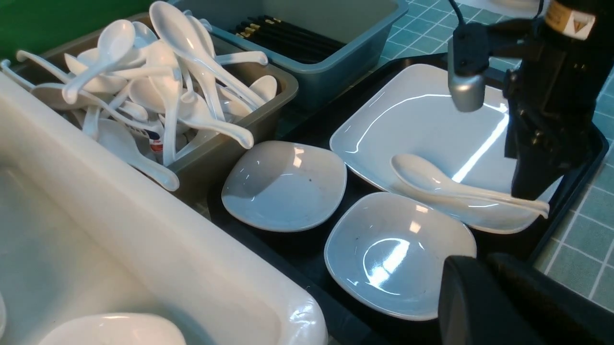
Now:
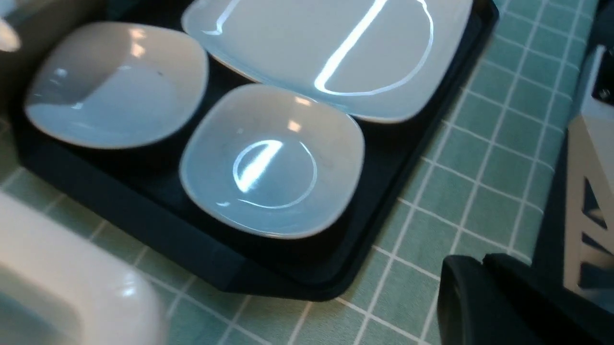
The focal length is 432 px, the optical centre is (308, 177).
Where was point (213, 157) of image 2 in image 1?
[347, 246]
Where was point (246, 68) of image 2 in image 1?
[377, 180]
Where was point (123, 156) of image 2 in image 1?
[280, 238]
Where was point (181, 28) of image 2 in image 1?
[329, 148]
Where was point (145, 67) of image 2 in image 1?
[299, 174]
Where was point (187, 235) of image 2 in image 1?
[325, 303]
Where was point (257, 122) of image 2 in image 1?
[384, 222]
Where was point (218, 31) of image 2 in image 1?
[356, 151]
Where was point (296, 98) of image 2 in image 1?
[417, 206]
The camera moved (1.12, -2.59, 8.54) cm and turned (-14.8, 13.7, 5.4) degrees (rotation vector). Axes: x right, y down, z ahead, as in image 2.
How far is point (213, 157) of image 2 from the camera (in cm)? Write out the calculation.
Same point in image 1: (347, 246)
Lens distortion: small
Without the rotation = (347, 246) rotated by (14.8, -13.7, -5.4) degrees = (244, 134)
Disparity in x = 244 - 213 = 31 px
Pixels from centre = 244 - 308 = -64 px
Depth = (focal length * move right - pixels from centre * move ahead) / disparity = (432 * 1.12 - (-64) * 8.54) / 31 = (483.84 - (-546.56)) / 31 = 1030.4 / 31 = 33.2 cm
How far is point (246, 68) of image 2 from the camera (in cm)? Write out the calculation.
Same point in image 1: (377, 180)
Lens distortion: small
Without the rotation = (377, 180) rotated by (14.8, -13.7, -5.4) degrees = (268, 64)
Disparity in x = 268 - 246 = 22 px
Pixels from centre = 268 - 308 = -40 px
Depth = (focal length * move right - pixels from centre * move ahead) / disparity = (432 * 1.12 - (-40) * 8.54) / 22 = (483.84 - (-341.6)) / 22 = 825.44 / 22 = 37.5 cm
